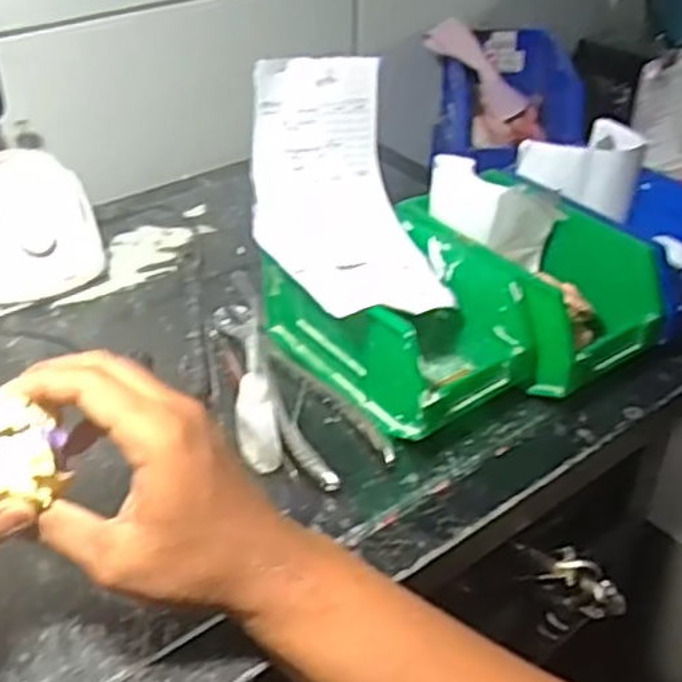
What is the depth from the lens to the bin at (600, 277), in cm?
59.0
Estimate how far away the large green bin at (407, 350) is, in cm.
56.7
